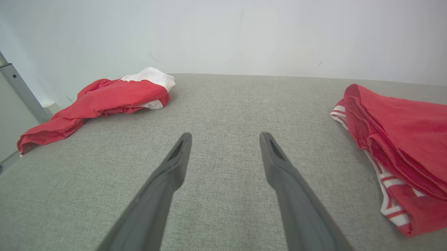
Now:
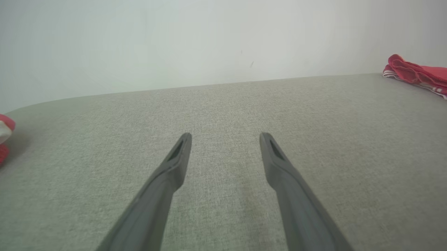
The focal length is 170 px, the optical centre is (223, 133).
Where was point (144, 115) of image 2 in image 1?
[246, 89]
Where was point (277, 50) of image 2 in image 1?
[349, 53]
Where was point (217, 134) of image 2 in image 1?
[301, 106]
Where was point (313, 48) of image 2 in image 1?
[386, 55]
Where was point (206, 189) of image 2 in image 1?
[297, 132]
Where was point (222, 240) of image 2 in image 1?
[309, 155]
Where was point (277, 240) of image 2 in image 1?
[342, 162]
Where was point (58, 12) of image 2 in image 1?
[182, 10]
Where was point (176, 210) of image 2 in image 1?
[280, 138]
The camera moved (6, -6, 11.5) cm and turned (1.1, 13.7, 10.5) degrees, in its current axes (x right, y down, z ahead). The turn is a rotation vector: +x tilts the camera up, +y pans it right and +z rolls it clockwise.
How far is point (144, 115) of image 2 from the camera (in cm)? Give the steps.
Same point in image 1: (246, 89)
Lens distortion: small
Corrected for the turn = (246, 89) rotated by (-1.1, -13.7, -10.5) degrees = (197, 93)
Disparity in x = 197 − 144 = 53 px
Pixels from centre = 197 − 223 = -26 px
Depth = (focal length × move right − pixels from centre × move ahead) / disparity = (170 × 6 − (-26) × 11.5) / 53 = (1020 − (-299)) / 53 = 1319 / 53 = 24.9 cm
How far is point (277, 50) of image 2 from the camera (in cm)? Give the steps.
Same point in image 1: (349, 53)
Lens distortion: too large to triangulate
Estimated depth ≈ 49.4 cm
